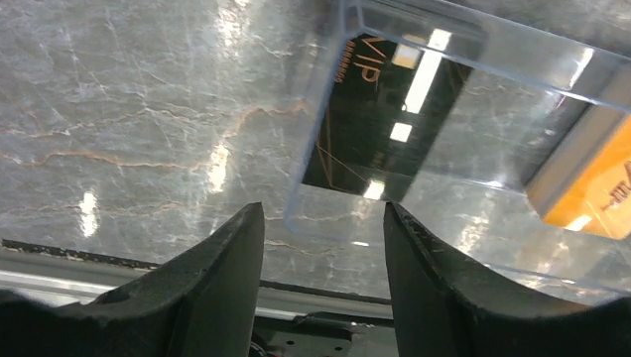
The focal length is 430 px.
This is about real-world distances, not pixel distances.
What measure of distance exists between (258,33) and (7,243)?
23.6 centimetres

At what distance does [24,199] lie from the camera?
266 millimetres

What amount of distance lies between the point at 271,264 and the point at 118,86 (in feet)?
0.503

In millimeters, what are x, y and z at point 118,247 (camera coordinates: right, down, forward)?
(-132, 46, 294)

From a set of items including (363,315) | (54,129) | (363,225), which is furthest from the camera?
(363,315)

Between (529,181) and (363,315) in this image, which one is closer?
(529,181)

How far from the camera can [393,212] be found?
134mm

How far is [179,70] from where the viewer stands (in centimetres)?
20.6

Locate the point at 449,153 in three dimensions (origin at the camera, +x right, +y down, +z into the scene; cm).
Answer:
(7.4, -1.4, 23.4)

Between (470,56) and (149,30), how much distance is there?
0.474 ft

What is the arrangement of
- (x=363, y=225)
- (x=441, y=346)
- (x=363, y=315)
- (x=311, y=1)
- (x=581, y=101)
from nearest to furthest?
1. (x=441, y=346)
2. (x=311, y=1)
3. (x=581, y=101)
4. (x=363, y=225)
5. (x=363, y=315)

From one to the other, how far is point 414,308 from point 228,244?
0.046 meters

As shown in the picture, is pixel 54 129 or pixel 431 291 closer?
pixel 431 291

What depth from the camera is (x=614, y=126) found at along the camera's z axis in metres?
0.192

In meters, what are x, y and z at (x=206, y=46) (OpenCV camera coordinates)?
(-0.050, -0.061, 0.196)

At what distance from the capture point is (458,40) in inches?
7.19

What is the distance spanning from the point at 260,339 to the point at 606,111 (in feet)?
0.916

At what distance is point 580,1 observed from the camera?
17.8 cm

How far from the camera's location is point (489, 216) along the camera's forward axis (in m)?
0.267

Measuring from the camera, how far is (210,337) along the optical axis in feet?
0.271

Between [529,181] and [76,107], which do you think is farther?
[529,181]

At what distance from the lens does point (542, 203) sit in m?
0.230

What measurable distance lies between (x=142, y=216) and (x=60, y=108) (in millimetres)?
83
